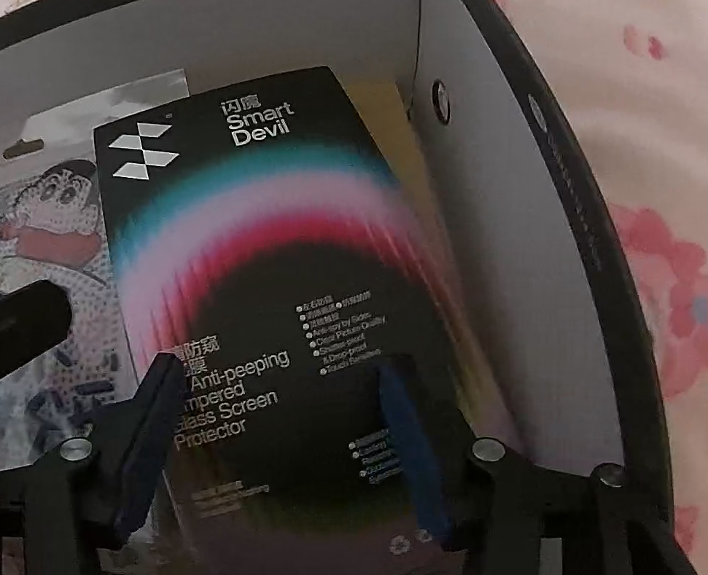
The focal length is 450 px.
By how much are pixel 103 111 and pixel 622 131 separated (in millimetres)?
231

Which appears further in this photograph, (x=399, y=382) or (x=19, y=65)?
(x=19, y=65)

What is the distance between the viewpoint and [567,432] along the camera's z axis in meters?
0.104

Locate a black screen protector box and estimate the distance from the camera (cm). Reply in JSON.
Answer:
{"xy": [282, 302], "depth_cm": 13.4}

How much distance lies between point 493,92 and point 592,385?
0.086 m

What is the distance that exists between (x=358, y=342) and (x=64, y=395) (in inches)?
4.17

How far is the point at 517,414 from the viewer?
0.447 ft

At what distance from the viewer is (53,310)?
0.105 metres

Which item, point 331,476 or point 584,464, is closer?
point 584,464

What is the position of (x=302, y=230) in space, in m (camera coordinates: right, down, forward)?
(-0.017, -0.018, 0.143)

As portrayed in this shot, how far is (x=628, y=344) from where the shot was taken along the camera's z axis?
0.076 m

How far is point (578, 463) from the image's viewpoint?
0.318 ft

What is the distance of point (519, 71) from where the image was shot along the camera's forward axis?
0.101m

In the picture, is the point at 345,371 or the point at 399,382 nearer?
the point at 399,382

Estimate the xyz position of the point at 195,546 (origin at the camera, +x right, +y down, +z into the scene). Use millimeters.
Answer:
(-41, 73, 105)

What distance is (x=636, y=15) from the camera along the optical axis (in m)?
0.170

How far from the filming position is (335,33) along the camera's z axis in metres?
0.169

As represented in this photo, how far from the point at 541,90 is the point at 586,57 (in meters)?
0.114
